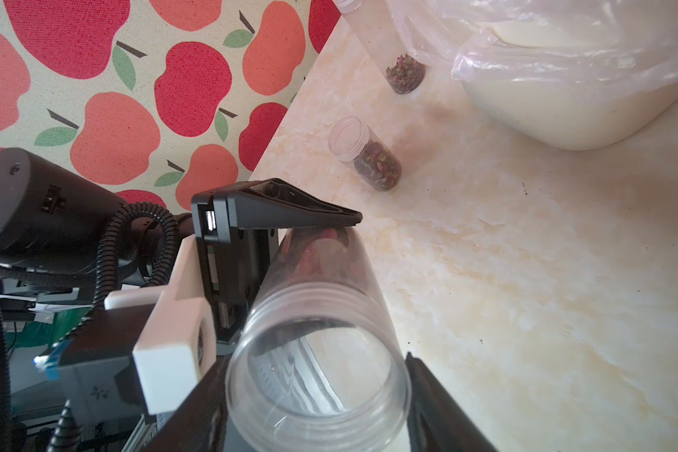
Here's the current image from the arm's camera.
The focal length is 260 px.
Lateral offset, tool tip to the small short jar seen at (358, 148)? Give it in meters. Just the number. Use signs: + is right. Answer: 0.051
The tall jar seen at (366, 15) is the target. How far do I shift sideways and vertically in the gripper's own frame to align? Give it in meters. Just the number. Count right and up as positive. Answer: 0.059, 0.160
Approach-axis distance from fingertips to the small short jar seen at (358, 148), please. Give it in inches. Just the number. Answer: 10.5
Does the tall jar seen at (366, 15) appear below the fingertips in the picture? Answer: no
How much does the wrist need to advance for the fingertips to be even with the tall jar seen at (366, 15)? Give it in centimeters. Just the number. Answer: 33.3
